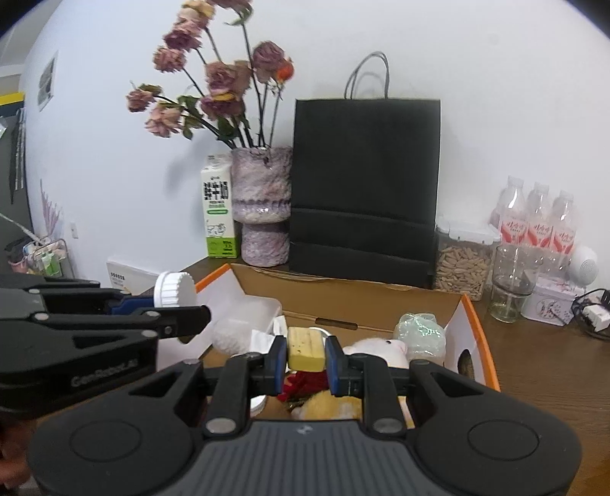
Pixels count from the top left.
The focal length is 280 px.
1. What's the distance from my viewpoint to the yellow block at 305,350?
About 0.135 metres.
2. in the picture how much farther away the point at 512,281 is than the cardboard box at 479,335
About 0.141 metres.
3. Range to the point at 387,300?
About 0.352 metres.
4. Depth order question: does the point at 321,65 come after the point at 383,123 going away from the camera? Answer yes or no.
Yes.
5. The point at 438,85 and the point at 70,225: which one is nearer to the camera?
The point at 438,85.
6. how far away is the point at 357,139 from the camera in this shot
About 0.417 metres.
